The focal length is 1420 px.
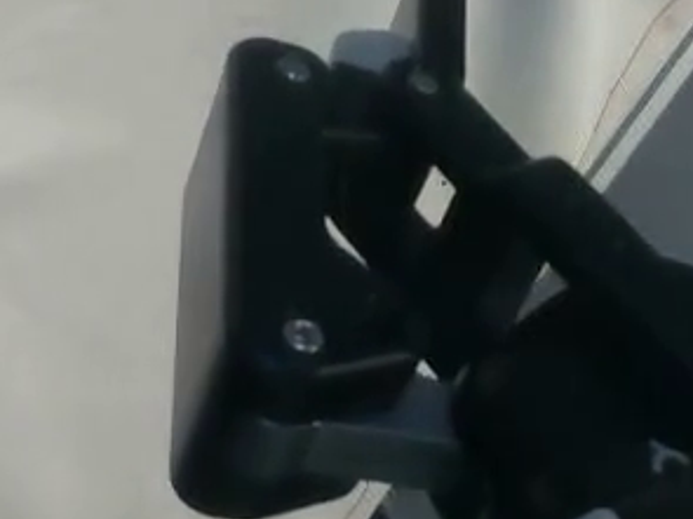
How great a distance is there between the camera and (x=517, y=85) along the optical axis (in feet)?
2.31

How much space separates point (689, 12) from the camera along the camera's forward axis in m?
0.75

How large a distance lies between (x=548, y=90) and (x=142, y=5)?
0.721ft

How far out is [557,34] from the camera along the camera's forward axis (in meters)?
0.68

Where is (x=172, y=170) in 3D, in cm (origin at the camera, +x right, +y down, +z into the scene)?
(-7.7, -4.0, 65.0)

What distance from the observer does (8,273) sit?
0.65m

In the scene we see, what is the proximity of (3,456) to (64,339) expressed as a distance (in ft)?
0.24

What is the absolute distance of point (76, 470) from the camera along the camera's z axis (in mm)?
746

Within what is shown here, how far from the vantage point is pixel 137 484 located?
776 mm

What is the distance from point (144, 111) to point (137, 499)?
251 mm

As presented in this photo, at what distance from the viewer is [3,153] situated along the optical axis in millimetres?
604

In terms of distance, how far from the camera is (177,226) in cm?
67.2

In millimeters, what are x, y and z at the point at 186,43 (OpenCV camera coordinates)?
(-66, -91, 610)

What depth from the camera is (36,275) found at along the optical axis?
2.144 feet

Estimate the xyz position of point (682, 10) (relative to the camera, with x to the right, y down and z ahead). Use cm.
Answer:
(17.7, -13.1, 74.1)
